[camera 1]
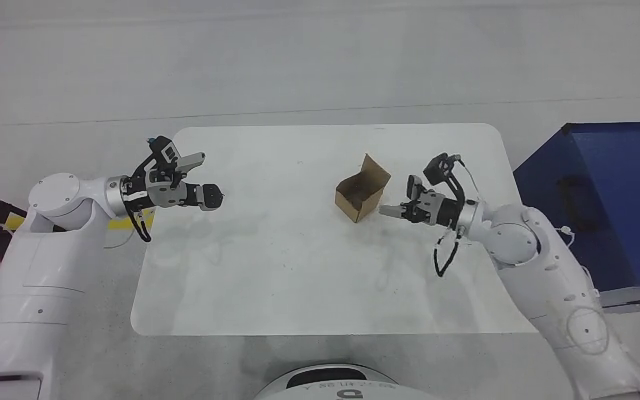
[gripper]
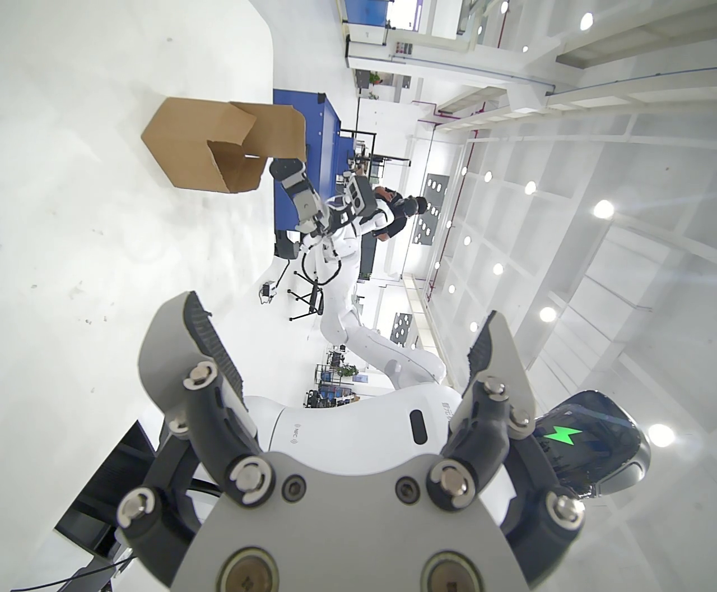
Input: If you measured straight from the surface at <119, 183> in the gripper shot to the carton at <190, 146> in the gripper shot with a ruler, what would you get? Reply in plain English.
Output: distance from the surface at <119, 183> in the gripper shot to the carton at <190, 146> in the gripper shot is roughly 3.5 inches
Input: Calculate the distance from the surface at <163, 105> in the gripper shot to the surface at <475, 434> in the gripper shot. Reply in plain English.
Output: The vector from the surface at <163, 105> in the gripper shot to the surface at <475, 434> in the gripper shot has a length of 18.0 inches.
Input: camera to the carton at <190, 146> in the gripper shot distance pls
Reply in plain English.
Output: The carton at <190, 146> in the gripper shot has a depth from the camera of 12.0 inches.
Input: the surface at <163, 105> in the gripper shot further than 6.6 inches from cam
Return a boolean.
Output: True
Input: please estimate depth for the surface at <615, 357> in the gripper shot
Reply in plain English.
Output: In camera coordinates, the surface at <615, 357> in the gripper shot has a depth of 143.1 inches.
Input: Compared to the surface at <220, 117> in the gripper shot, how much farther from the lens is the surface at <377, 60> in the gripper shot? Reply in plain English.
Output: The surface at <377, 60> in the gripper shot sits deeper in the scene than the surface at <220, 117> in the gripper shot, by 187.9 inches.
